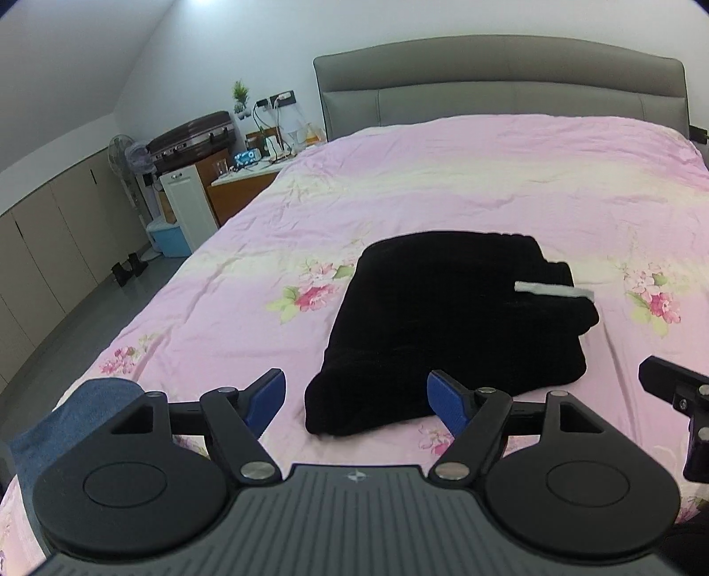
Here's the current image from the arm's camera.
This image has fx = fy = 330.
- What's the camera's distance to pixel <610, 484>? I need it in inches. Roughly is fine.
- The camera is 2 in from pixel <610, 484>.
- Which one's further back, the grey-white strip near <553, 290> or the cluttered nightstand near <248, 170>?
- That would be the cluttered nightstand.
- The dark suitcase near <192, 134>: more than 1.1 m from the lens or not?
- Yes.
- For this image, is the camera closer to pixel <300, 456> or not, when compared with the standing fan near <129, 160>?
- Yes.
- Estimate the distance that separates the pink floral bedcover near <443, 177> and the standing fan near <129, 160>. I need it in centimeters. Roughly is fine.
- Close to 207 cm.
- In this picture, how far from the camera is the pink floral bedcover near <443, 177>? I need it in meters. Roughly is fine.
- Depth: 0.85 m.
